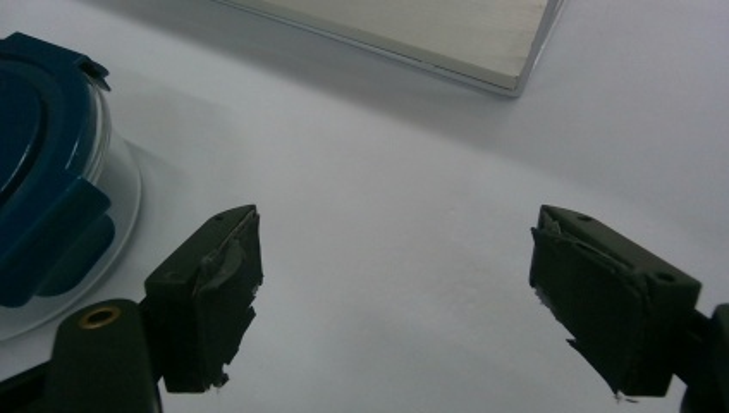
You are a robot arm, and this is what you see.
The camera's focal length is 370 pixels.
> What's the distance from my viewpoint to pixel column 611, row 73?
Close to 8.7 inches.
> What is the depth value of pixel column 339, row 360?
Roughly 6.4 inches from the viewpoint.
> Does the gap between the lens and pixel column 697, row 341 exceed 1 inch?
Yes
